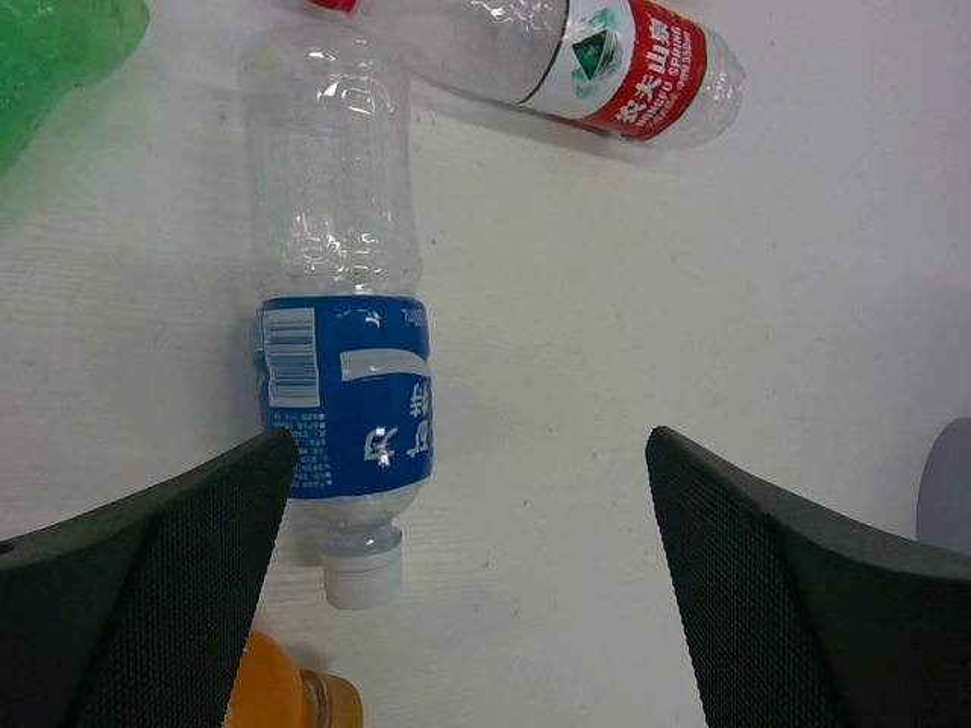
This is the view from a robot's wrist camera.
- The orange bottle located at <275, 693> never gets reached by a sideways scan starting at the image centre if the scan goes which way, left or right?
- right
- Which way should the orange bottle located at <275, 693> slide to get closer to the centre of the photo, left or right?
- right
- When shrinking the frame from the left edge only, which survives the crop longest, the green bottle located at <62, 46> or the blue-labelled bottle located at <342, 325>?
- the blue-labelled bottle
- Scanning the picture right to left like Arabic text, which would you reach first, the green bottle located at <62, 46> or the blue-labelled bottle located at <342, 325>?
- the blue-labelled bottle
